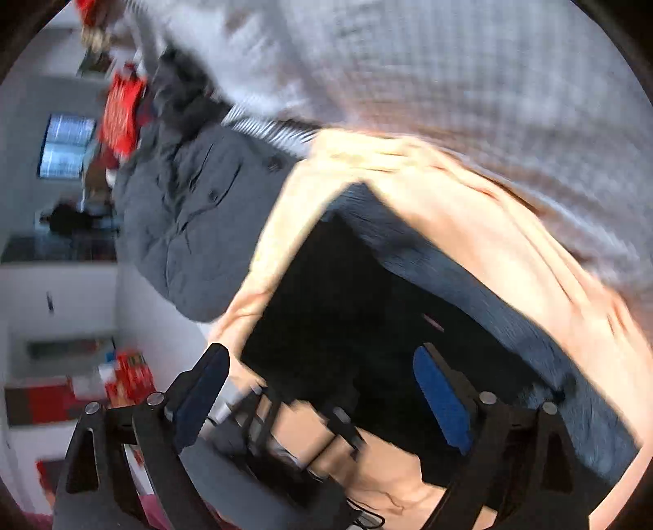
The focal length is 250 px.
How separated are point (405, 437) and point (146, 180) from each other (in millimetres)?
764

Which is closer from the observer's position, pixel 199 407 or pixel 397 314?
pixel 199 407

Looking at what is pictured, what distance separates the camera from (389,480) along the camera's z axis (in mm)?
234

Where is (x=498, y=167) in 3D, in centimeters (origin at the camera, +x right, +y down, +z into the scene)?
(15.1, -9.4, 15.6)

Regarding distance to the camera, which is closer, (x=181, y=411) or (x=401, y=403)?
(x=181, y=411)

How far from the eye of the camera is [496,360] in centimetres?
18.2

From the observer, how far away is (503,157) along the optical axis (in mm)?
142

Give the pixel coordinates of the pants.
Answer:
(347, 310)

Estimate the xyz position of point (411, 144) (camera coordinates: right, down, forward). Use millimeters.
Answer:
(98, -143, 228)

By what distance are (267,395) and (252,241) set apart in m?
0.237

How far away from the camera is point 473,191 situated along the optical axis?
206 millimetres

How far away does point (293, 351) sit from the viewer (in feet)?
0.674

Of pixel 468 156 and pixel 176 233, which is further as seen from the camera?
pixel 176 233

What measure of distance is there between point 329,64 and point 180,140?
0.403 m

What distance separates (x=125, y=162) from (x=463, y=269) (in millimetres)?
974

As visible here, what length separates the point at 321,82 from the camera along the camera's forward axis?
0.660 feet

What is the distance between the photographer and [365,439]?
0.252 m

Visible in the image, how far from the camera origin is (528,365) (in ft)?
0.539
